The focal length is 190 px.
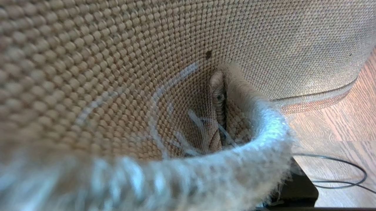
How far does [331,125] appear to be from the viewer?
49.5cm

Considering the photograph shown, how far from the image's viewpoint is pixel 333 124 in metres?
0.487

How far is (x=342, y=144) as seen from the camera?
532 mm

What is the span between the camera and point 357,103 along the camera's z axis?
1.315 feet

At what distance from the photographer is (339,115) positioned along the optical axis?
1.490ft
